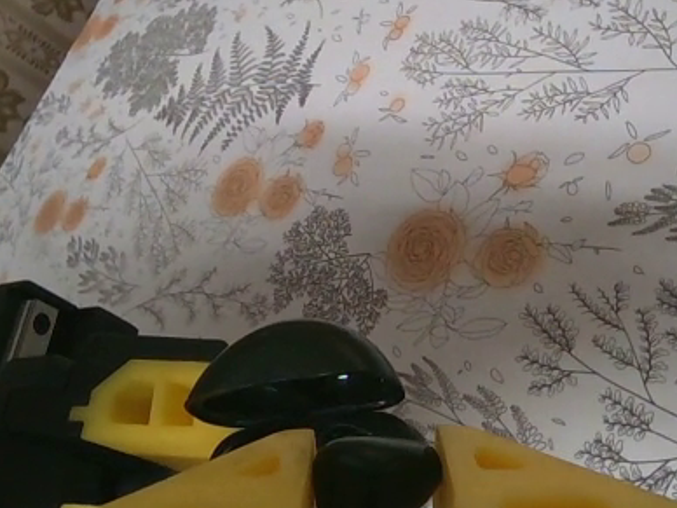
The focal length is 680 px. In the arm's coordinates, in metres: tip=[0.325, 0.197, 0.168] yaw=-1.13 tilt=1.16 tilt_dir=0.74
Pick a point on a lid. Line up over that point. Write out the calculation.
Lid: pixel (294, 369)
Where the gripper would land: (376, 461)
Offset right in the picture ≈ -0.031 m
Offset up in the picture ≈ 0.027 m
Picture right, in the arm's axes = (cos(yaw), sin(yaw)) = (cos(-1.13), sin(-1.13)) = (0.427, -0.904)
Picture up, in the arm's axes = (-sin(yaw), cos(yaw)) = (0.904, 0.427)
Move = offset right · picture right + offset up · picture up = -0.031 · (0.427, -0.904) + 0.027 · (0.904, 0.427) = (0.011, 0.040) m
Goal = tip + move = (0.325, 0.197) + (0.011, 0.040) = (0.336, 0.237) m
Length of the move = √(0.011² + 0.040²) = 0.041 m
Already lined up (within 0.02 m)? 0.041 ≥ 0.02, so no
